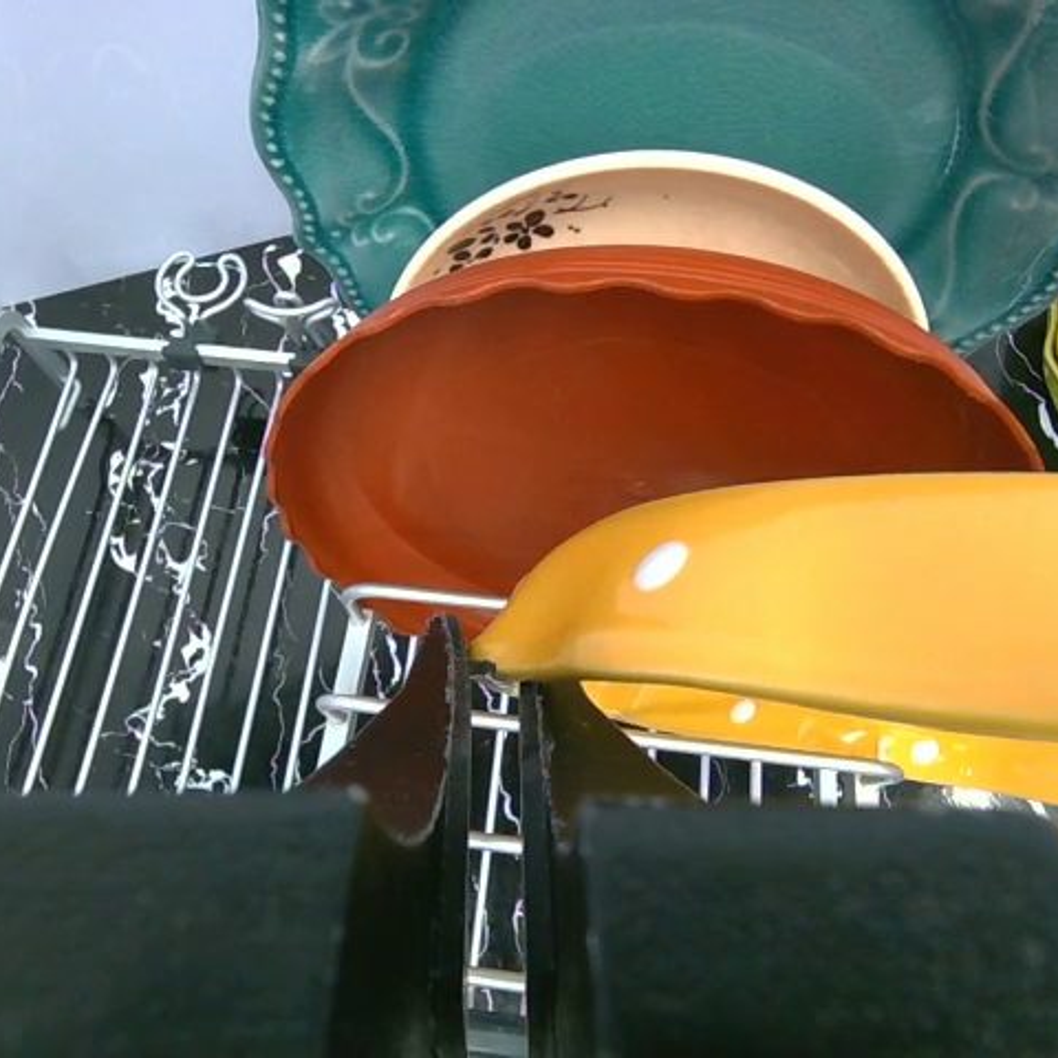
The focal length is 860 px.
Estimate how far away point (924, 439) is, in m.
0.175
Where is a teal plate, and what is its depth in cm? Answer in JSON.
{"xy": [984, 126], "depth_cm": 19.0}
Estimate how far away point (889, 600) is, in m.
0.078
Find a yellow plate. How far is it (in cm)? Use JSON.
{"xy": [973, 605], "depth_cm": 7.5}
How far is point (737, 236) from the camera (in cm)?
20.1
